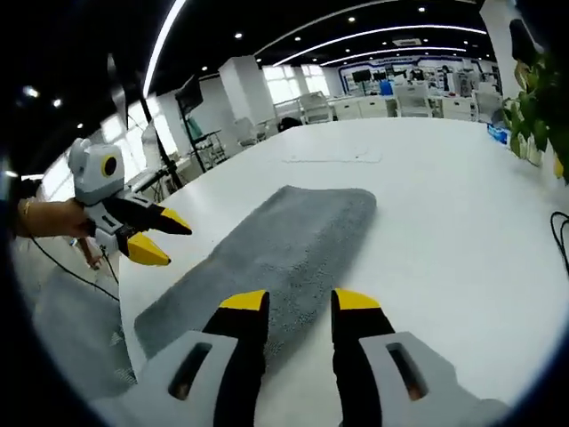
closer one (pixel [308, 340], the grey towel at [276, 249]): Pixel [308, 340].
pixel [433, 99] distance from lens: 162.4cm.
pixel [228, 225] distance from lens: 33.4cm.
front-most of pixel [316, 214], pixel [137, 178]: Pixel [316, 214].
